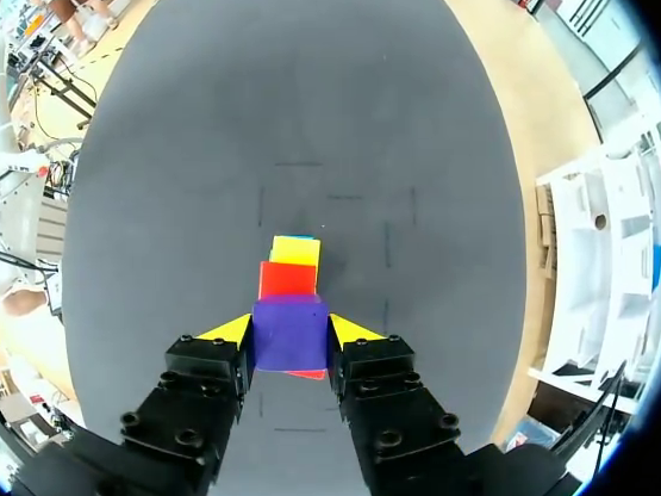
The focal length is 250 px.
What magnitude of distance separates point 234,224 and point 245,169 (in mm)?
61

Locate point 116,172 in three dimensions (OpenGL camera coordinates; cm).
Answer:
(-28.8, 9.8, -23.8)

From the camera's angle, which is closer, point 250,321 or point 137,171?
point 250,321

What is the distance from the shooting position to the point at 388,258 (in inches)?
10.06

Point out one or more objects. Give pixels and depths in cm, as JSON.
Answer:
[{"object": "purple cube", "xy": [288, 326], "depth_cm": 10.9}]

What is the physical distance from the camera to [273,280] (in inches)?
5.81

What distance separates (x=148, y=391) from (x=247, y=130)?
14.02 inches

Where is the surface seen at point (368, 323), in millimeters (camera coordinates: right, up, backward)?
(40, -78, -250)

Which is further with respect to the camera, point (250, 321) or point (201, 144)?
point (201, 144)

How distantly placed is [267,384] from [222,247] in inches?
6.14

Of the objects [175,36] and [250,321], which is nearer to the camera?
[250,321]

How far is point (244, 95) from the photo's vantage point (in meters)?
0.258

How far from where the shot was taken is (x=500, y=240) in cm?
26.7

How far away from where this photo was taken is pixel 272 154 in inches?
10.03

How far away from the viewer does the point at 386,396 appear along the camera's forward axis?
0.225ft

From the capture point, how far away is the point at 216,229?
0.803 feet

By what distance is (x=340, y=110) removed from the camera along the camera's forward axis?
264mm

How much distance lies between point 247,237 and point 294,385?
0.544 ft
